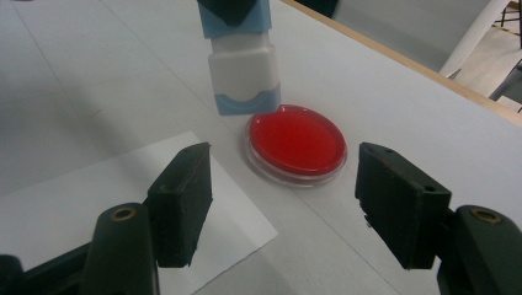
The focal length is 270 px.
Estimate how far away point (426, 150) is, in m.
0.245
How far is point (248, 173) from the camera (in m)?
0.189
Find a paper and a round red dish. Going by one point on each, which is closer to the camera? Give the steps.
Paper: at (49, 212), depth ≈ 14.5 cm
Round red dish: at (298, 144), depth ≈ 20.0 cm
Compare the depths: 14.5 < 20.0
Answer: paper
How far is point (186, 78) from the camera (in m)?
0.260
